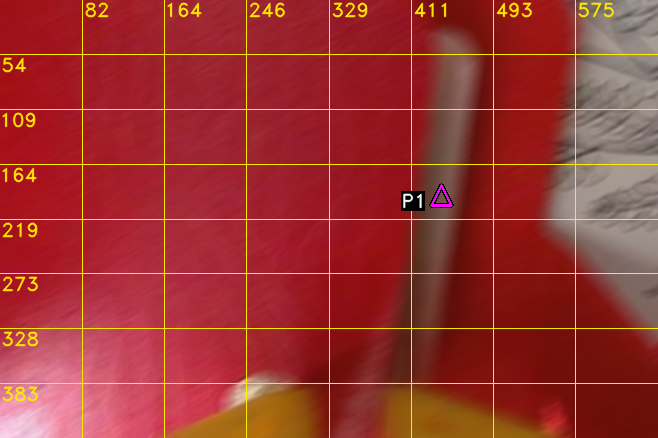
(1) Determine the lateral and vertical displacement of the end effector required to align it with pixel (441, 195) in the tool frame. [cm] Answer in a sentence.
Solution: Shift it 1.0 cm to the right and 3.0 cm up.
